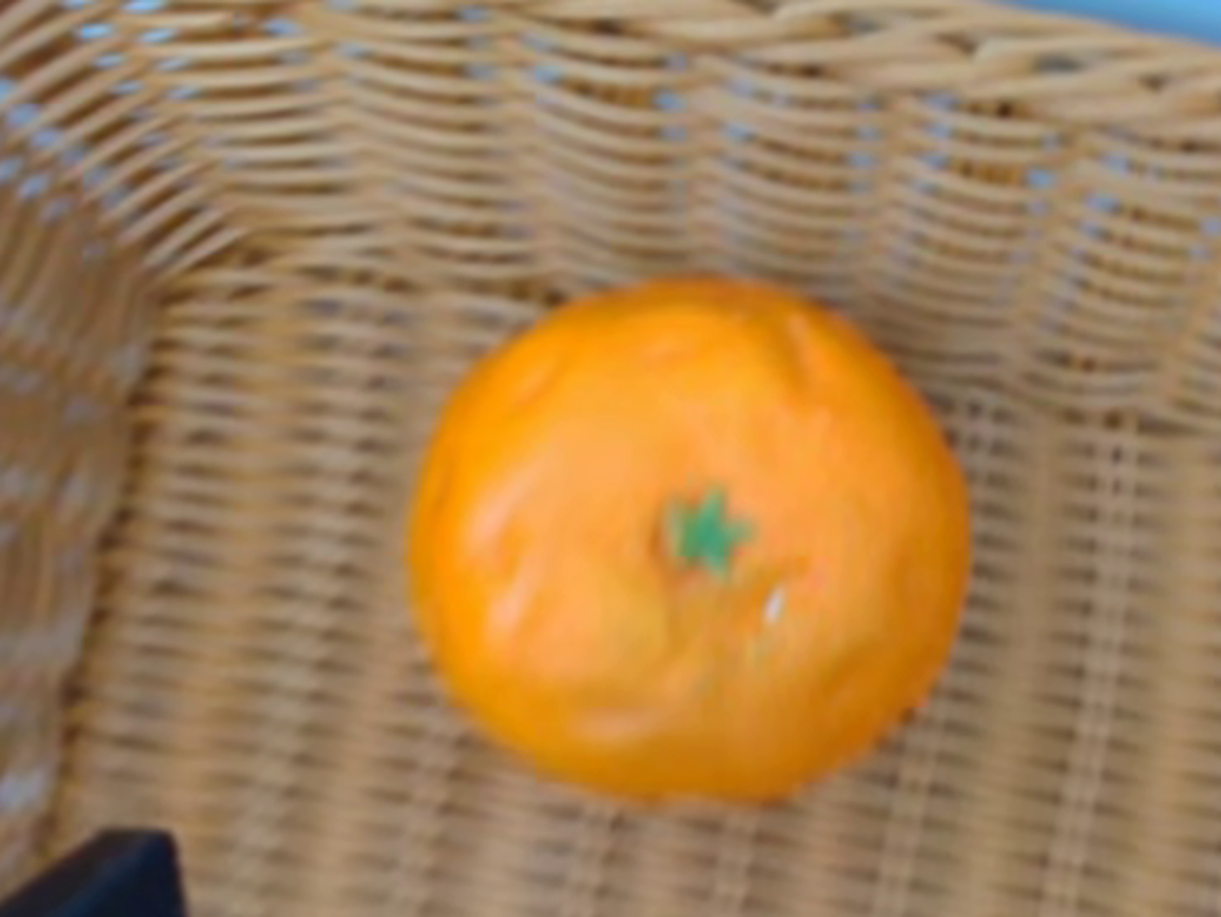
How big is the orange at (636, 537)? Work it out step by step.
True size ≈ 7.4 cm
Edge pixels: (408, 532), (967, 545)
Size in the image = √((967 - 408)² + (545 - 532)²) = 559 px
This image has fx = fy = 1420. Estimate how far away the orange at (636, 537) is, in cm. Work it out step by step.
Distance from the camera = focal length · true size / size in the image = 1420 · 7.4 / 559 = 18.8 cm
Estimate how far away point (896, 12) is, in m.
0.18
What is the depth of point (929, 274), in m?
0.21
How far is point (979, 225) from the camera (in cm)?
20.3
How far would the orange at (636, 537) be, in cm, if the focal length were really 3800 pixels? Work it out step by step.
Distance from the camera = focal length · true size / size in the image = 3800 · 7.4 / 559 = 50.3 cm
